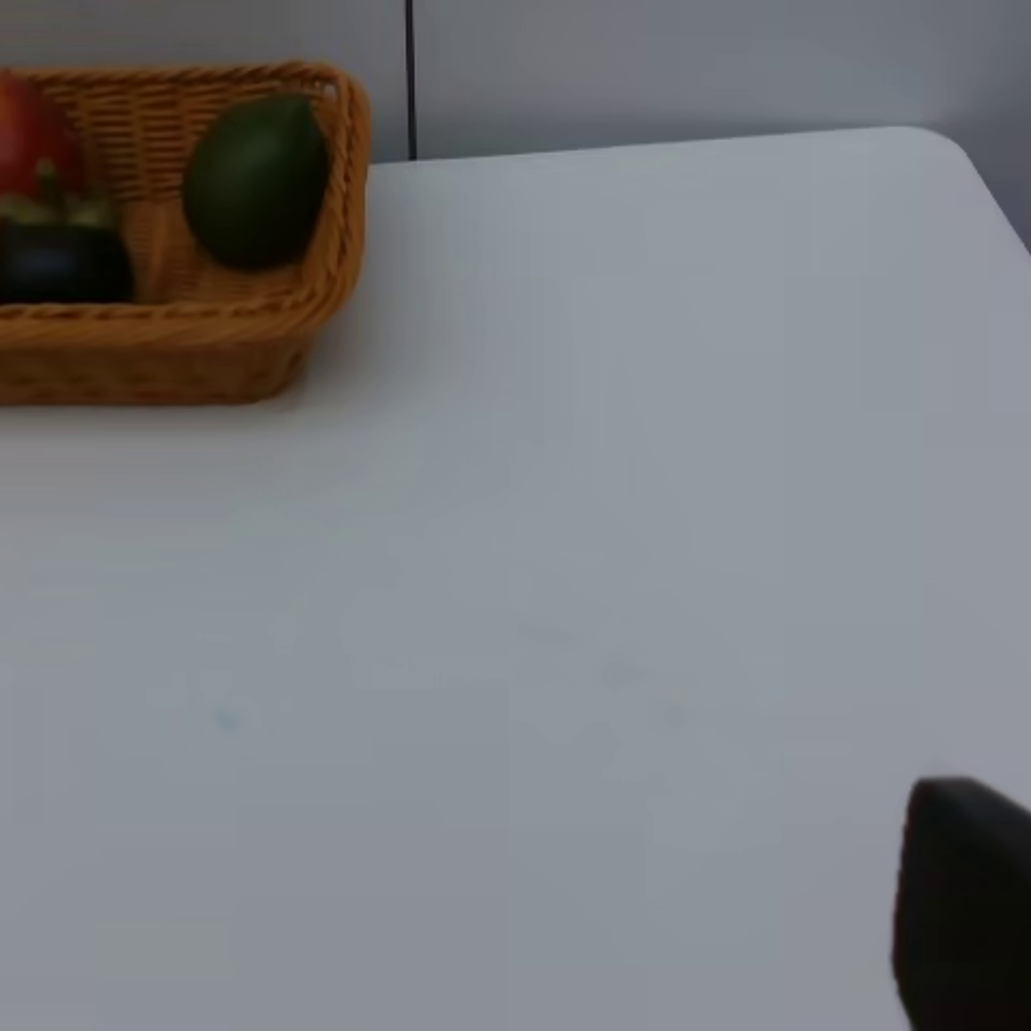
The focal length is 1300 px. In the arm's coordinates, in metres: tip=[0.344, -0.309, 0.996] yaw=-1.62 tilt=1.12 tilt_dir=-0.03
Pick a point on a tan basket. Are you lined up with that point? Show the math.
Tan basket: pixel (9, 355)
Where the gripper would land if lowered straight down: below the picture
Offset right in the picture ≈ -0.143 m
Offset up in the picture ≈ 0.337 m
Picture right, in the arm's axes = (cos(yaw), sin(yaw)) = (cos(-1.62), sin(-1.62)) = (-0.049, -0.999)
Picture up, in the arm's axes = (-sin(yaw), cos(yaw)) = (0.999, -0.049)
Move = offset right × picture right + offset up × picture up = -0.143 × (-0.049, -0.999) + 0.337 × (0.999, -0.049) = (0.344, 0.126) m
Target = tip + move = (0.344, -0.309) + (0.344, 0.126) = (0.688, -0.183) m
Distance to move = √(0.344² + 0.126²) = 0.366 m
Lined up (within 0.02 m)? 0.366 ≥ 0.02, so no
